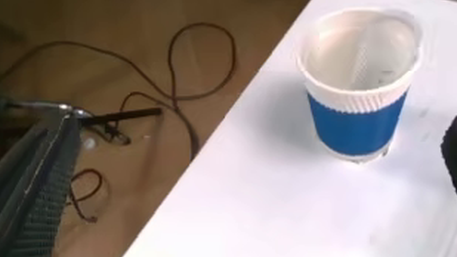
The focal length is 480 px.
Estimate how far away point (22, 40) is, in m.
1.88
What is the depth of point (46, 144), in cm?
10.5
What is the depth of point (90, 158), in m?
1.45
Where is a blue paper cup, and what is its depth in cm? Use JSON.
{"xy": [361, 49], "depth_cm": 31.6}
